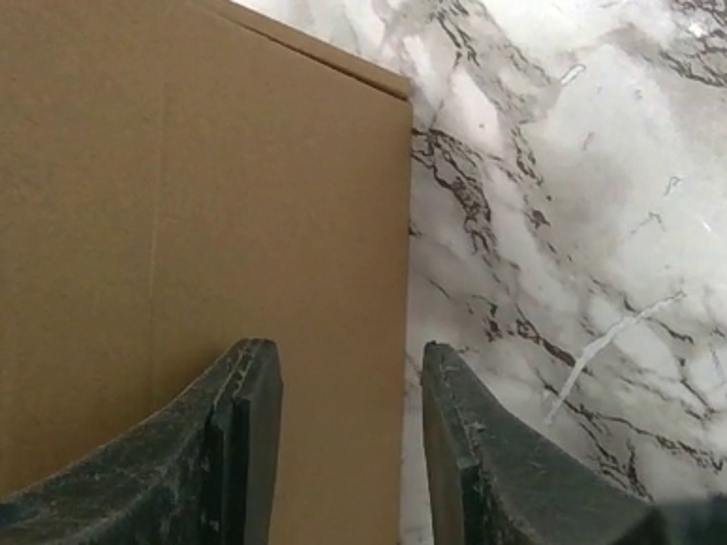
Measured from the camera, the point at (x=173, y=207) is 14 cm away.
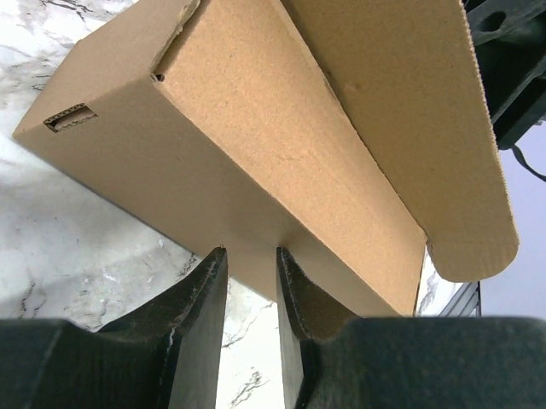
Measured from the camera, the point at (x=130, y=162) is 12 cm away.
